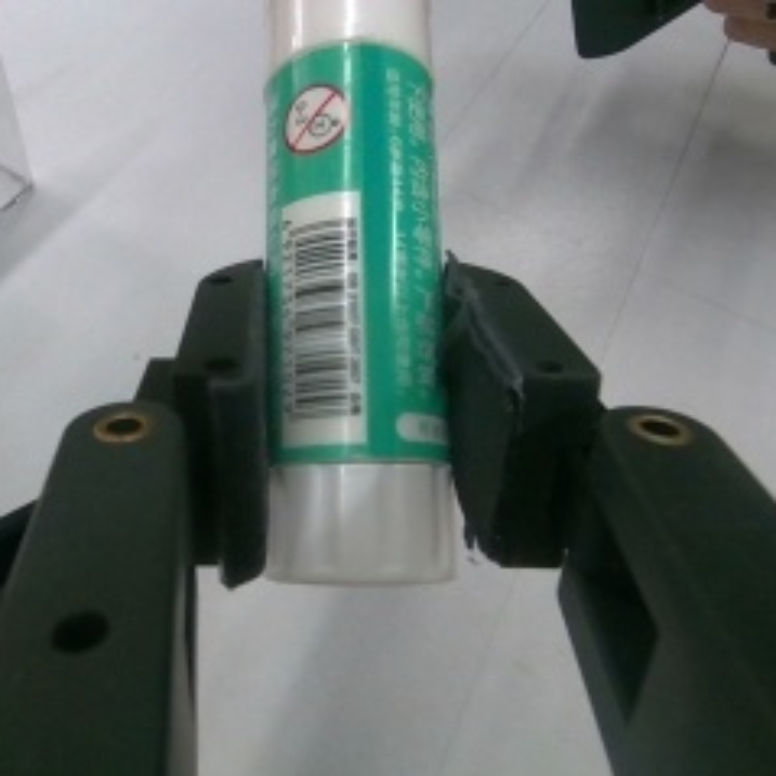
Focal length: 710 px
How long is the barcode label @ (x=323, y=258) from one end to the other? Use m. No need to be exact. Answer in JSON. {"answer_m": 0.03}
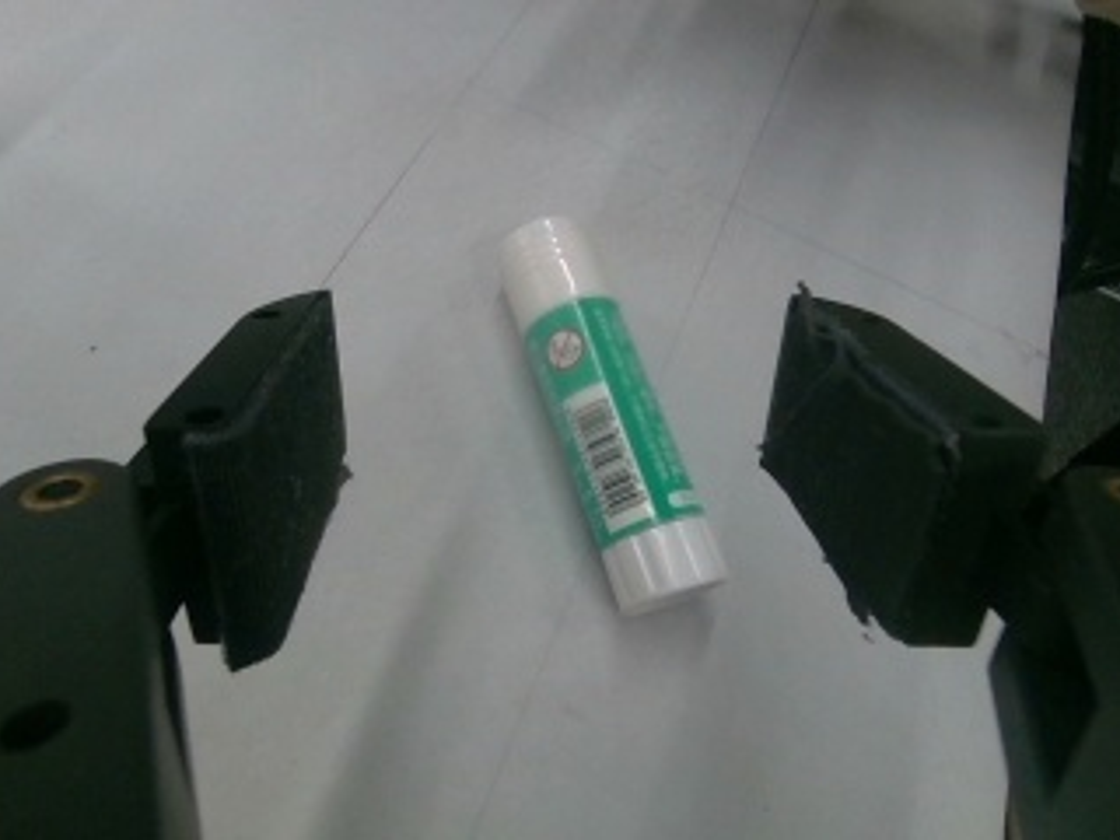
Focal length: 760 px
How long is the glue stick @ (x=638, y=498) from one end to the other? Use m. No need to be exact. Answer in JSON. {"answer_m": 0.10}
